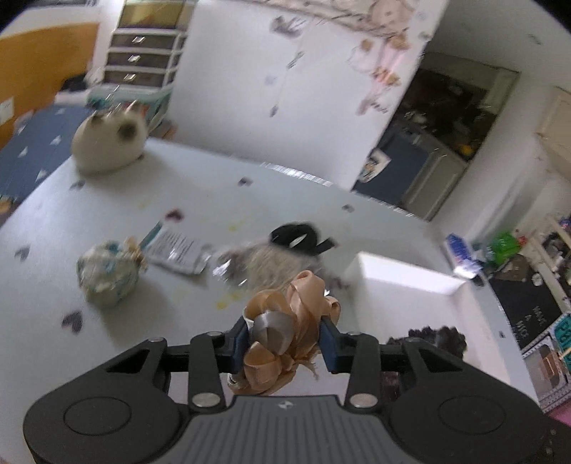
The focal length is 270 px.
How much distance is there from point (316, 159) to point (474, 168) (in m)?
1.448

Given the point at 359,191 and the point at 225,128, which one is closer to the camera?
the point at 225,128

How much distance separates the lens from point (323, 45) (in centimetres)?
96.9

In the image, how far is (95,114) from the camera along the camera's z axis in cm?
34.5

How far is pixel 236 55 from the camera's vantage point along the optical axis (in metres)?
1.001

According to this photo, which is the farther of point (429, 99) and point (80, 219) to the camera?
point (429, 99)

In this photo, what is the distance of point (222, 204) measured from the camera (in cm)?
48.0

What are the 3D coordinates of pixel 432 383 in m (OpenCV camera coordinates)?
(0.042, 0.035, 0.061)

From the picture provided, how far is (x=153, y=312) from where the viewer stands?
28.8 centimetres

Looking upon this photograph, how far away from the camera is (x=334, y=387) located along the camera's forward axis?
302mm

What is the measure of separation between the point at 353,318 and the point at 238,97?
4.109 feet

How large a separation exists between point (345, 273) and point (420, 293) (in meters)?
0.183

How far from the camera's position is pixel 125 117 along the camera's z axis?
404mm

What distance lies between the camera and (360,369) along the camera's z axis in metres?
0.076

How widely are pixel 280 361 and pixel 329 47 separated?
139.9 centimetres

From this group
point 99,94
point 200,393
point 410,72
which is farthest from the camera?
point 410,72

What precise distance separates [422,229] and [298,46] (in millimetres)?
1031

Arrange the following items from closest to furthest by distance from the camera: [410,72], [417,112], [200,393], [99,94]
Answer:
[200,393] → [99,94] → [410,72] → [417,112]

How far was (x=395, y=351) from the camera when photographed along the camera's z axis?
0.305ft

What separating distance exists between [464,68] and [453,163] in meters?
1.224

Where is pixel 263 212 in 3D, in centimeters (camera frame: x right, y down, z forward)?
(-4.0, -9.1, 50.5)

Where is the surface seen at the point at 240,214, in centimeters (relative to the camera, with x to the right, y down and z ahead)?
(-8.1, -8.4, 47.7)

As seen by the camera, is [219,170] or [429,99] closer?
[219,170]
